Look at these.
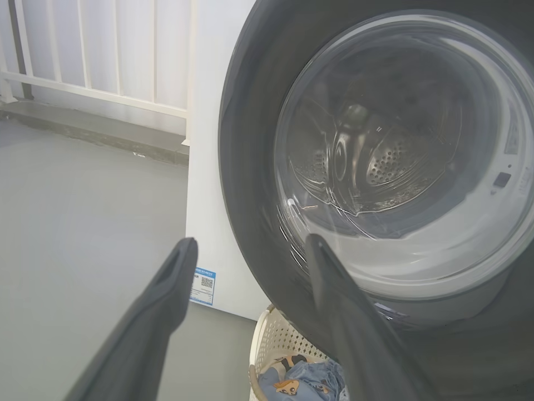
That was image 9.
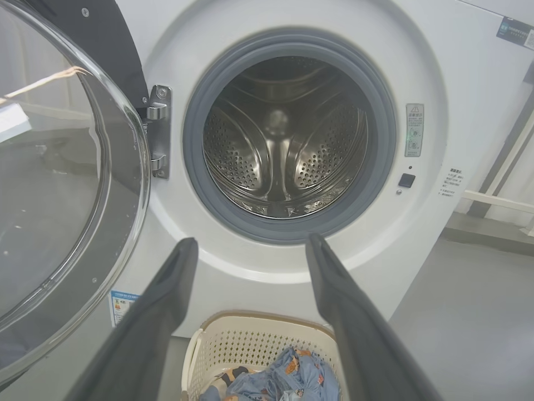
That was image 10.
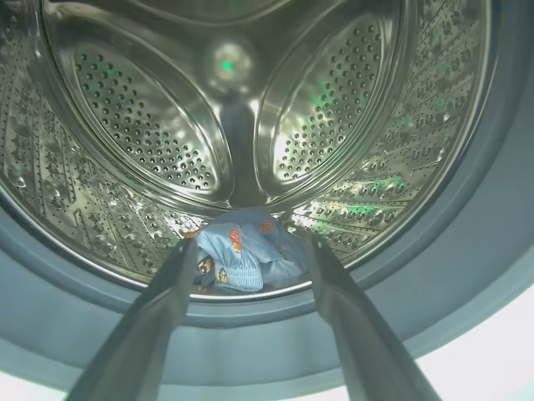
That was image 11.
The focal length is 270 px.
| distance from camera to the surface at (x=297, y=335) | 22.5 cm |
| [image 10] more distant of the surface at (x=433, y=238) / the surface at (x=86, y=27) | the surface at (x=433, y=238) |
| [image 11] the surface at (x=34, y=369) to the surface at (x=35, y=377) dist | 0.4 cm |
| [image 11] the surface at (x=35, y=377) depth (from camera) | 13.1 cm |
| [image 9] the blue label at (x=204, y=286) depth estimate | 59.9 cm |
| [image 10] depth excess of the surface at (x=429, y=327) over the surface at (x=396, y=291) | 24.6 cm |
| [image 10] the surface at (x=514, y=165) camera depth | 123.3 cm |
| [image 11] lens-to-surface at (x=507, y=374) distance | 17.6 cm |
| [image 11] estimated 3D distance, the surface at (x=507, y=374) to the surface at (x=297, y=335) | 14.1 cm |
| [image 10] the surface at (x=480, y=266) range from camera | 111.2 cm |
